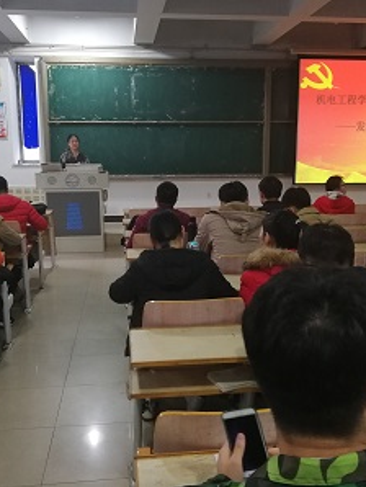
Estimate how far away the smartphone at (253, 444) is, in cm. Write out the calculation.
Edge pixels: (233, 410), (250, 475)
Physical span across the view ≈ 15.6 cm
Span in pixels = √((250 − 233)² + (475 − 410)²) = 67 px
Focal length ≈ 510 px
Distance = focal length × physical span / span in pixels = 510 × 15.6 / 67 = 118.7 cm
